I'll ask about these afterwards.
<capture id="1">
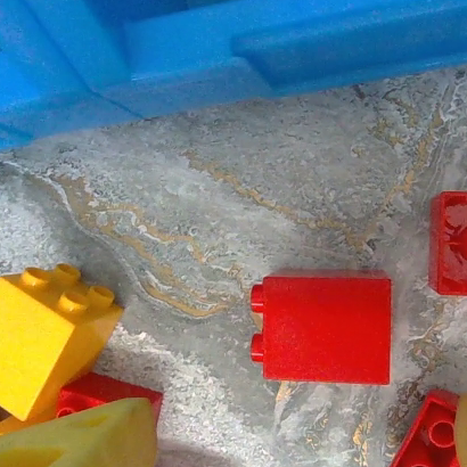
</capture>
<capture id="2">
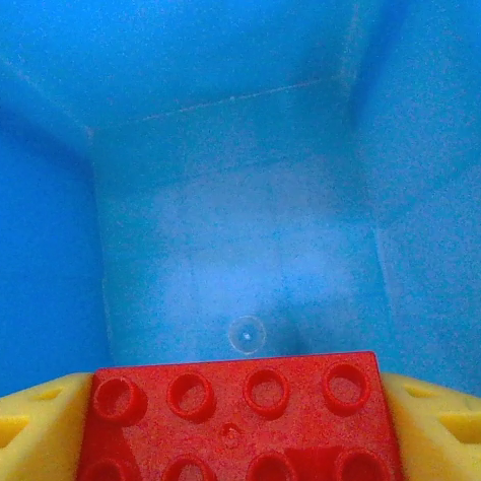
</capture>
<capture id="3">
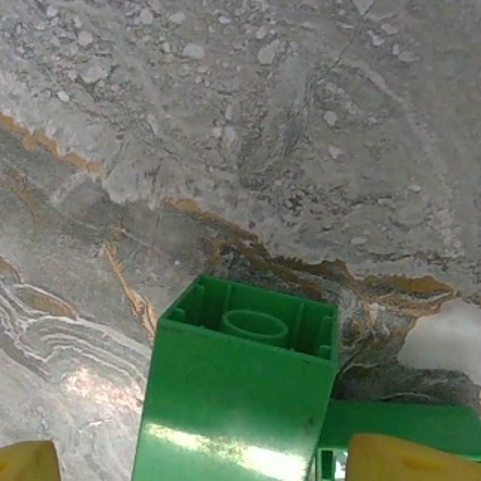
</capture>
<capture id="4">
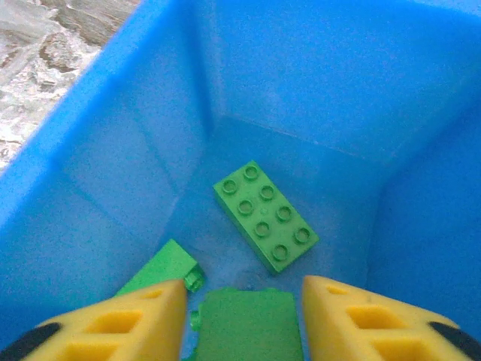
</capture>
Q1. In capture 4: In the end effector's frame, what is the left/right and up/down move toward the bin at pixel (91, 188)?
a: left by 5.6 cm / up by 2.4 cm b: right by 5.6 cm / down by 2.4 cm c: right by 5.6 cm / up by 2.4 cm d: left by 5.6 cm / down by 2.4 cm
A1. a: left by 5.6 cm / up by 2.4 cm

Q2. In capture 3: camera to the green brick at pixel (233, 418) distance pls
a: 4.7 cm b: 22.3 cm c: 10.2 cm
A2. c: 10.2 cm

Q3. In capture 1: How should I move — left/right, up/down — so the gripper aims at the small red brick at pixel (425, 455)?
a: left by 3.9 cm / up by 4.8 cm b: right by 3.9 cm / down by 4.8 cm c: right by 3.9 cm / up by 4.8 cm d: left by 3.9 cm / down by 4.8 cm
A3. b: right by 3.9 cm / down by 4.8 cm

